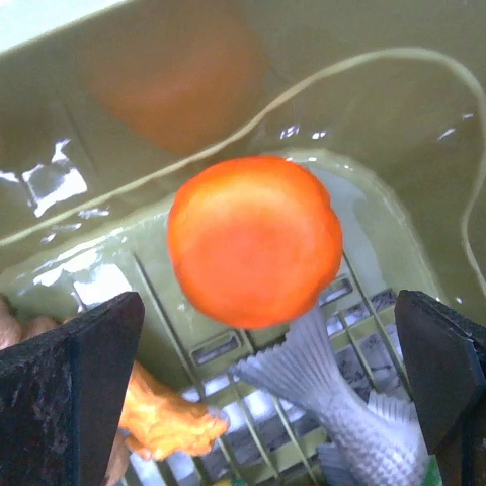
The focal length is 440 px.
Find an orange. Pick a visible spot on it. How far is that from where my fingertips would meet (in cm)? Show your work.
Where the fingertips would meet: pixel (269, 300), depth ≈ 14.9 cm
Orange: pixel (255, 235), depth ≈ 16.2 cm
Forward = object depth − fingertip depth = 16.2 − 14.9 = 1.3 cm
Right of the fingertips ≈ -0.6 cm
Down from the fingertips ≈ -2.2 cm
Total distance = √(forward² + right² + down²) = √(1.3² + (-0.6)² + (-2.2)²) = 2.6 cm
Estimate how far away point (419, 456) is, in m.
0.20
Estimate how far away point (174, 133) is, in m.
0.15
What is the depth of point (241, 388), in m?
0.22
